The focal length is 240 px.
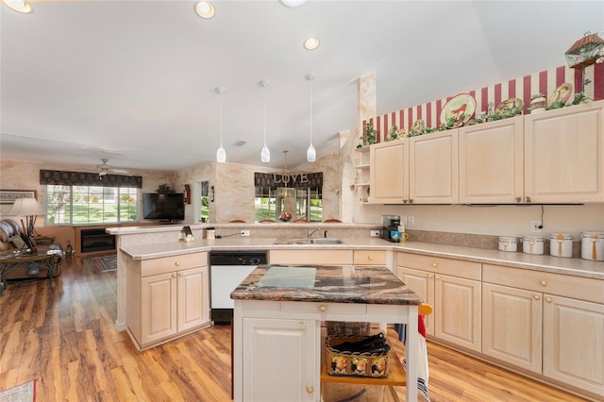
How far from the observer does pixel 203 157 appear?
5633mm

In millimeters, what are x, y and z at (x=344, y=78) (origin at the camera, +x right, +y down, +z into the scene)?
(565, -1608, 3160)

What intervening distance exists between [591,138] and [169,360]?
3695 mm

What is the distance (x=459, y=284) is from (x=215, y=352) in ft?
7.30

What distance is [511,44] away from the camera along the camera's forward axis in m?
2.62

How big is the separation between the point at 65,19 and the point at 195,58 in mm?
963

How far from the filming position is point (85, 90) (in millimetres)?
2764

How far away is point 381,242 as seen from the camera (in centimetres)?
276

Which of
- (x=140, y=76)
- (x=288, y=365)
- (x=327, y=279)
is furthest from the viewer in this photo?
(x=140, y=76)

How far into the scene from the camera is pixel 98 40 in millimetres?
2105

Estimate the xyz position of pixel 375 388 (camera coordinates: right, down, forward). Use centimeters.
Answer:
(49, 126, 162)

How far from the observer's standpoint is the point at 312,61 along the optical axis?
2.70 metres

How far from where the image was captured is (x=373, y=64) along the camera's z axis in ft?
9.60

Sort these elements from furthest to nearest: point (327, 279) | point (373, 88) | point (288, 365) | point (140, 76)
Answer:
1. point (373, 88)
2. point (140, 76)
3. point (327, 279)
4. point (288, 365)

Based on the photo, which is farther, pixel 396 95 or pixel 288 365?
pixel 396 95

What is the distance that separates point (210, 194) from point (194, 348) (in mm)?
4423

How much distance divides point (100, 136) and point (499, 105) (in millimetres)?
5551

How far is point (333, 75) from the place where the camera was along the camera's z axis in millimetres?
3057

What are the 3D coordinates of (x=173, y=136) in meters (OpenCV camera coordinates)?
(-2.35, -1.18, 4.38)

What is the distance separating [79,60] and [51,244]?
16.0 feet

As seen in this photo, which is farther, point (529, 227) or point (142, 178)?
point (142, 178)

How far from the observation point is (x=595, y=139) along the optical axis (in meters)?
1.72

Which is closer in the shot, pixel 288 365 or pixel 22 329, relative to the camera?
pixel 288 365
